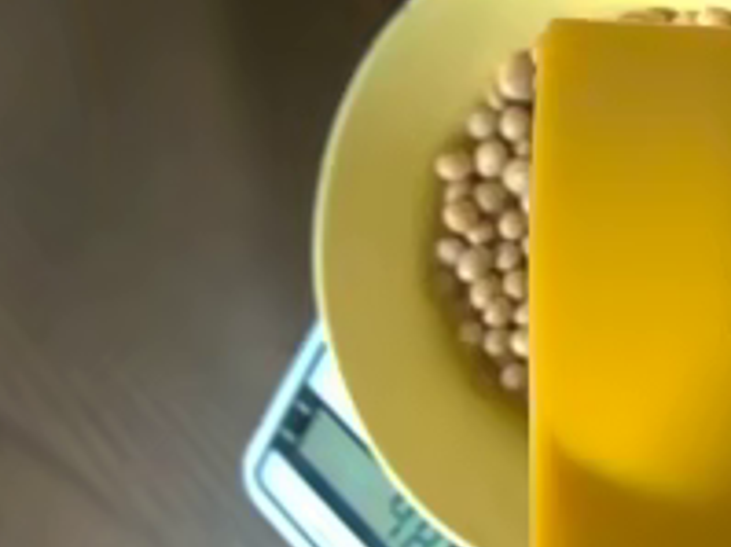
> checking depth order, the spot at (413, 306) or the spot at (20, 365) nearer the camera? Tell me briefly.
The spot at (413, 306) is closer to the camera.
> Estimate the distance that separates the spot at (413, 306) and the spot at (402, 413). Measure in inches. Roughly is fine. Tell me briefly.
About 1 inch, straight-line.
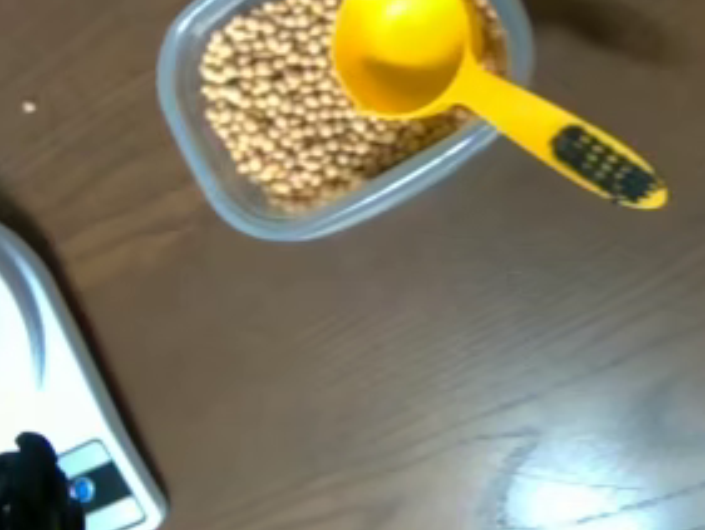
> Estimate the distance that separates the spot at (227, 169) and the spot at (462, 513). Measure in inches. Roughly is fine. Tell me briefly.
About 8 inches, straight-line.
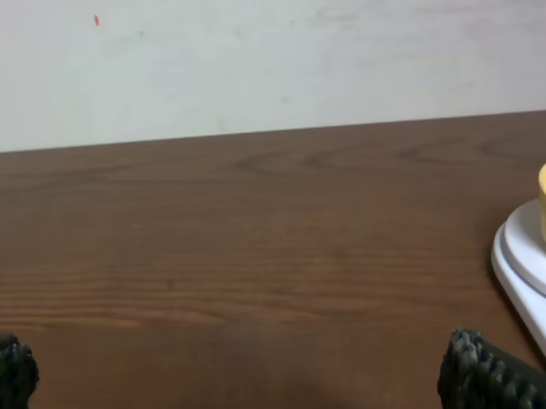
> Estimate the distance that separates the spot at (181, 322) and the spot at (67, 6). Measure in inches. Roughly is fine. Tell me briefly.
About 17 inches, straight-line.
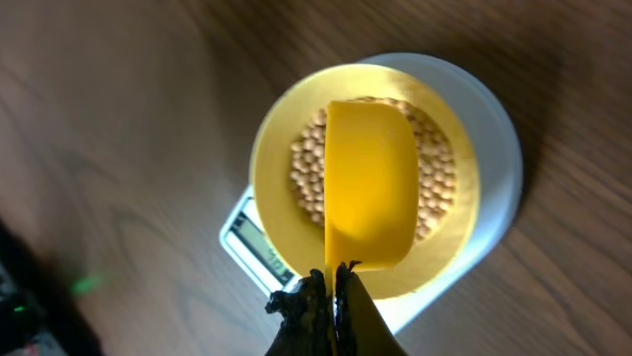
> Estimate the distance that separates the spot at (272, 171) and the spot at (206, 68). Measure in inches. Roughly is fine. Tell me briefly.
About 6 inches, straight-line.
